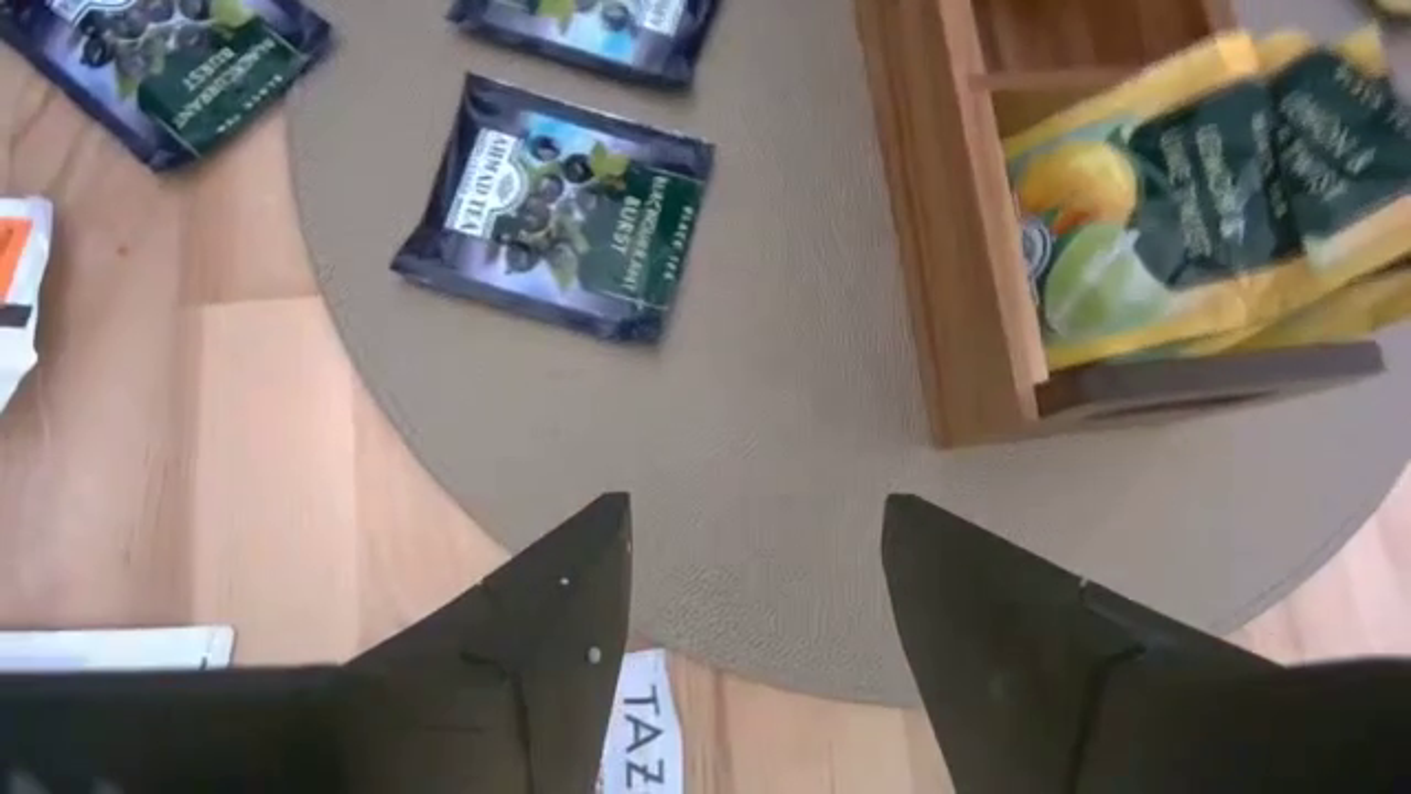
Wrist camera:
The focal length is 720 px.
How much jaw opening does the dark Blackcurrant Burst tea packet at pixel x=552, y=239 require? about 7.4 cm
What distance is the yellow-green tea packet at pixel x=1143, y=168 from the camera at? about 17.0 cm
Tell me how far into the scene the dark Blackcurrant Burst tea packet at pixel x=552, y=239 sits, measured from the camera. about 20.1 cm
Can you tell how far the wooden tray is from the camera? about 17.3 cm
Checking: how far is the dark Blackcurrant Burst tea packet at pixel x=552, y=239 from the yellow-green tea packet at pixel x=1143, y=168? about 15.1 cm
